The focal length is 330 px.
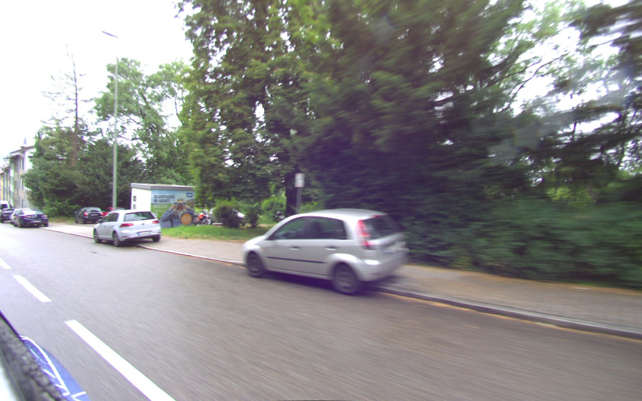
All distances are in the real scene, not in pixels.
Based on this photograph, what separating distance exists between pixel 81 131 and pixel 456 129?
48.5 meters

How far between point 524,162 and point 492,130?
0.92 m

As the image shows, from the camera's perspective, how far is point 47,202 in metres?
34.2

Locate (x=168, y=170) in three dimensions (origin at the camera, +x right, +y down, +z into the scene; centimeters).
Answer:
(-1901, -360, 4305)

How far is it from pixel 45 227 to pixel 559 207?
35.0 metres

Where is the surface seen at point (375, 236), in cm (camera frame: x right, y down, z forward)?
(103, 64, 584)

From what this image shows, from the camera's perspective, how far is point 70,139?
41.2m

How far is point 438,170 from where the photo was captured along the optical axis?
765 centimetres

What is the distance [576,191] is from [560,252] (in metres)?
1.48

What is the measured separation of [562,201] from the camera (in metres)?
6.45

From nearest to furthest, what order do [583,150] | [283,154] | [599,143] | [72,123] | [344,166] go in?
1. [599,143]
2. [583,150]
3. [344,166]
4. [283,154]
5. [72,123]

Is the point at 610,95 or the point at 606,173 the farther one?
the point at 606,173

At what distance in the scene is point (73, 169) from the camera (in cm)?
3673

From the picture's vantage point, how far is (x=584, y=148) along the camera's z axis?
22.0 ft

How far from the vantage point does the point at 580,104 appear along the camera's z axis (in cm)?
694

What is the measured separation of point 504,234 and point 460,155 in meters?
1.83

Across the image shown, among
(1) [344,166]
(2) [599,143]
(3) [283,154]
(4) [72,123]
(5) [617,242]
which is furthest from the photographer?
(4) [72,123]

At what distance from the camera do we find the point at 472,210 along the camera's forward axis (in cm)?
729

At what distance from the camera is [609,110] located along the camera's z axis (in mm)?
5894

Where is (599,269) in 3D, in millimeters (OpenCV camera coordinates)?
(5028, 1205, 5923)

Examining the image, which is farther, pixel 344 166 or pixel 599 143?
pixel 344 166

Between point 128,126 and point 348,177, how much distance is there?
128 feet

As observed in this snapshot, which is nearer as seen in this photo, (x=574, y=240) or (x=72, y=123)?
(x=574, y=240)
